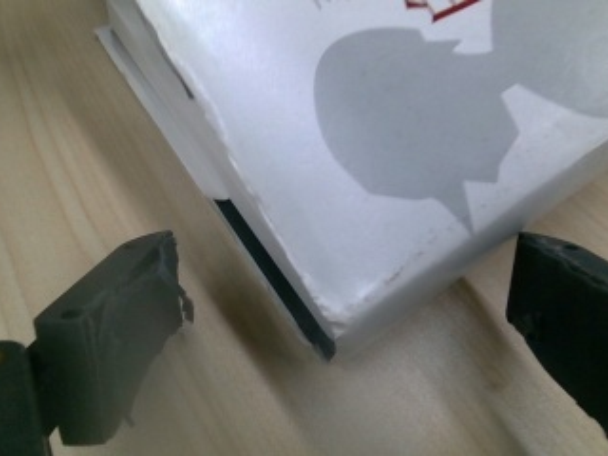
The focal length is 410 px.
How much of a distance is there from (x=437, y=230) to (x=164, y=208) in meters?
0.082

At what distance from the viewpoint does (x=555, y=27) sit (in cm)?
8.9

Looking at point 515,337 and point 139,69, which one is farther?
point 139,69

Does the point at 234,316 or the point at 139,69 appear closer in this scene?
the point at 234,316

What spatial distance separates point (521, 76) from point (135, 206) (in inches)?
4.14

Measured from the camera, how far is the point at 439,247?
0.074m

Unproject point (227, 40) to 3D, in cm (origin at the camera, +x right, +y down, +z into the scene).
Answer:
(-1.4, -3.4, 7.6)

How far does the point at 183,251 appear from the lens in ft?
0.381

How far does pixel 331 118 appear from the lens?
7.6 centimetres

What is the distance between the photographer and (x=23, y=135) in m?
0.135

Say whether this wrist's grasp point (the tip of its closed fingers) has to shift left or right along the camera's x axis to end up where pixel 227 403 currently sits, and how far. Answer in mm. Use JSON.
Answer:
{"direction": "left", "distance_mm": 27}

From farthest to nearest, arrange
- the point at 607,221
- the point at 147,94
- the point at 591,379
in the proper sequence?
the point at 147,94, the point at 607,221, the point at 591,379

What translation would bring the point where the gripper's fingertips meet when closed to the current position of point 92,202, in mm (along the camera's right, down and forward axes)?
(-73, -14, 11)

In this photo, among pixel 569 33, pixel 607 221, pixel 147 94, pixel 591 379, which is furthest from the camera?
pixel 147 94

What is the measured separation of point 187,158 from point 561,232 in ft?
0.380

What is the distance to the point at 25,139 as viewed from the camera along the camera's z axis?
135mm

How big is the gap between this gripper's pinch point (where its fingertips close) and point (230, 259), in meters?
0.030

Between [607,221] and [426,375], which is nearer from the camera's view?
[426,375]

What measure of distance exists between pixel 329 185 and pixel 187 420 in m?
0.064

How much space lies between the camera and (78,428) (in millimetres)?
61

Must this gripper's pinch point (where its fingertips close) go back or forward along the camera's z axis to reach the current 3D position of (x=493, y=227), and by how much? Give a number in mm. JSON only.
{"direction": "back", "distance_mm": 32}

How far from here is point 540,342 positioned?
8.0 centimetres

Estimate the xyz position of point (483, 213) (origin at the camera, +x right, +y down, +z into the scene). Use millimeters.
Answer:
(33, -3, 76)

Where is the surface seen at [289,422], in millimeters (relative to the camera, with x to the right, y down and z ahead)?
(-3, 45, 95)

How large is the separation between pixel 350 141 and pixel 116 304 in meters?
0.049

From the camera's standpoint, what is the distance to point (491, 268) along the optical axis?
0.376 ft
